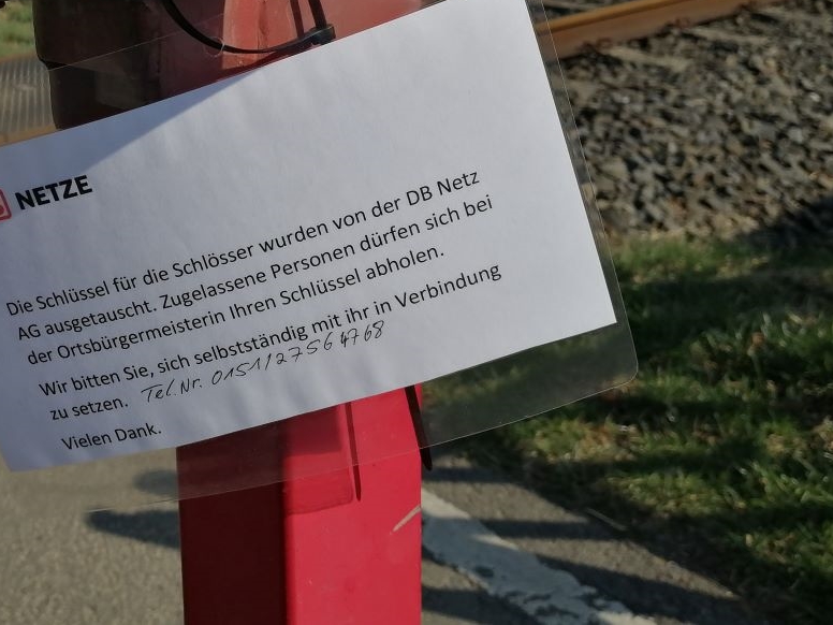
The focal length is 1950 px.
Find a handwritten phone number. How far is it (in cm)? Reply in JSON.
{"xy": [301, 352], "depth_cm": 61.9}
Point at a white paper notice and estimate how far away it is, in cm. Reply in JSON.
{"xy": [265, 240], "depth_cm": 61.1}
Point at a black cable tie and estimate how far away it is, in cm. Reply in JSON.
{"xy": [219, 45], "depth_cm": 61.1}
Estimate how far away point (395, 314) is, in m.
0.61
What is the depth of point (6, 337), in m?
0.62
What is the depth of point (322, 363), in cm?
61.9
